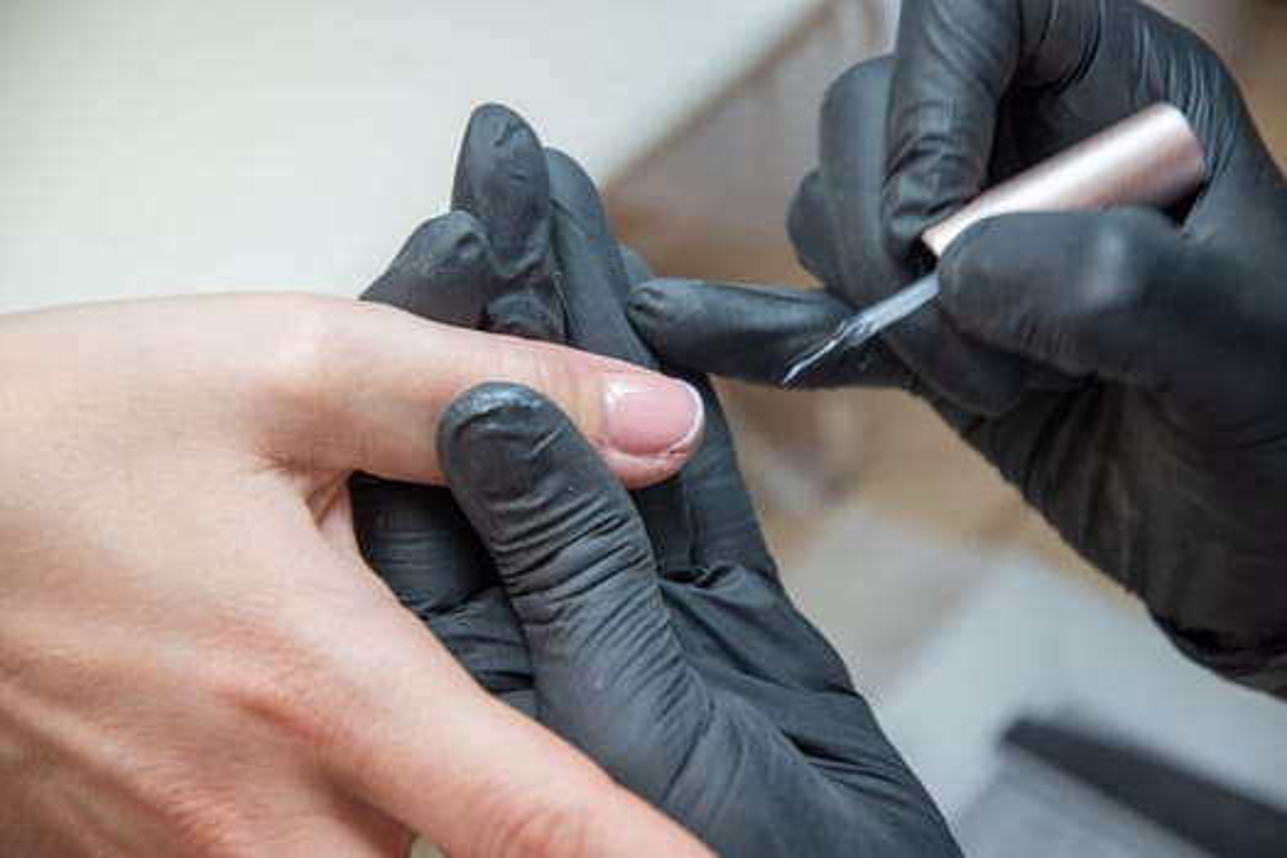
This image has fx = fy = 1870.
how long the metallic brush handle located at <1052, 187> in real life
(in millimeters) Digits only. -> 65
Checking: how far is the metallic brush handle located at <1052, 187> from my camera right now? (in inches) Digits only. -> 10.0
